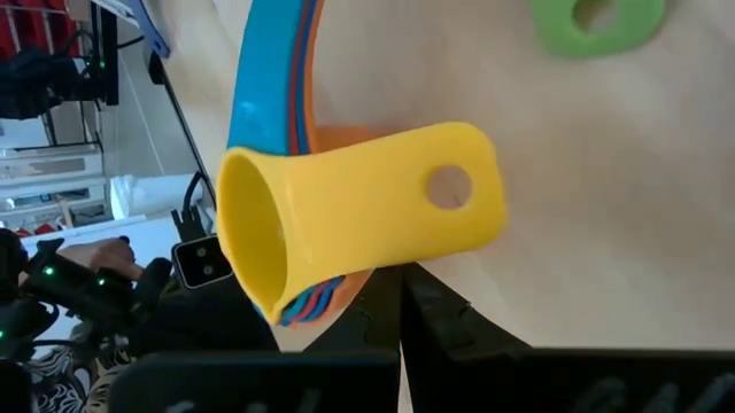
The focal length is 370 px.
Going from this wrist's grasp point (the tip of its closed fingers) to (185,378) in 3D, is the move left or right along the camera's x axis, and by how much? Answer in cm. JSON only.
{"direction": "left", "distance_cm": 2.8}

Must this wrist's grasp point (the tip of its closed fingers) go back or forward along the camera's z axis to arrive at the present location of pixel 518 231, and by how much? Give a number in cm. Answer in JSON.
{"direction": "forward", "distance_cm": 2.4}

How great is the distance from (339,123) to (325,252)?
11.2cm

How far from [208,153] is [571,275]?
338mm

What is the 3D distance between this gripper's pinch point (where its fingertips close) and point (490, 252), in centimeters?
5.2

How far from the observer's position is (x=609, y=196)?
0.11 m

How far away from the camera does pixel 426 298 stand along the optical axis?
7.9cm

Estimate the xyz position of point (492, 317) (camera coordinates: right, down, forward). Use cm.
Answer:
(5.1, 4.4, 15.0)

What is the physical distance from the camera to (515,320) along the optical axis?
142mm

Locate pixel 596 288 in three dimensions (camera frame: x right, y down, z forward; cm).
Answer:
(7.3, 2.5, 11.7)

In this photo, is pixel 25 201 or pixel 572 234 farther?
pixel 25 201

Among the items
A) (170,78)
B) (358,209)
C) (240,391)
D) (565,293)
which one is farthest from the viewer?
(170,78)

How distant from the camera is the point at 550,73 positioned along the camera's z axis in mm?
114

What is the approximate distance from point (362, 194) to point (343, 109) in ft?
0.34

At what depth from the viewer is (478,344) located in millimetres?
60

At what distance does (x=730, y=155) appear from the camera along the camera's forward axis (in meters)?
0.09

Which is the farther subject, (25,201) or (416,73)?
(25,201)

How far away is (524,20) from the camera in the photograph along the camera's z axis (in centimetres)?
11.7

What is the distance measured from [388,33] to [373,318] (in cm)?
13.2

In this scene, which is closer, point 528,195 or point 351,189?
point 351,189

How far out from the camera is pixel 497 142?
13.3 cm

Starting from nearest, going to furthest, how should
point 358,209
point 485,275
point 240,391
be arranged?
point 240,391 < point 358,209 < point 485,275

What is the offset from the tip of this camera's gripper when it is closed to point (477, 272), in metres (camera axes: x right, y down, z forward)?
(0.035, 0.007, 0.042)

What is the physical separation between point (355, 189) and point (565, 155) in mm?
67

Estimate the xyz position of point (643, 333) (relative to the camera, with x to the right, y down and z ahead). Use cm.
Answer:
(8.2, 3.7, 10.9)

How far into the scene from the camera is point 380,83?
17.1 cm

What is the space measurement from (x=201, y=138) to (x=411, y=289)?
1.142 feet
